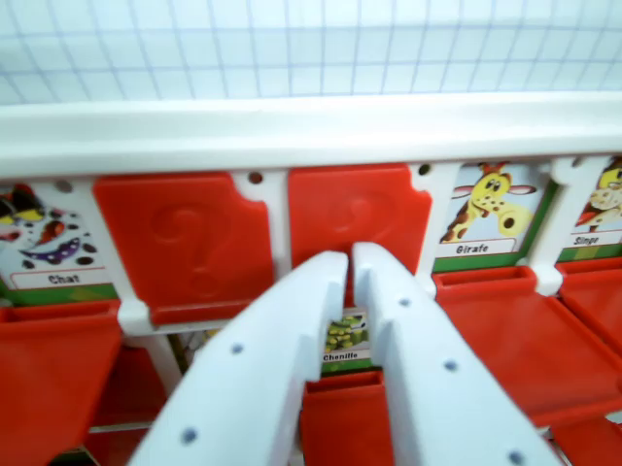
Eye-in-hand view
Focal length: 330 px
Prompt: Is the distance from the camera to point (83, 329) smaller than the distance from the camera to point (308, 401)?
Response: Yes.

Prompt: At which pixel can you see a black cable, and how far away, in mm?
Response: The camera can't see the black cable from here.

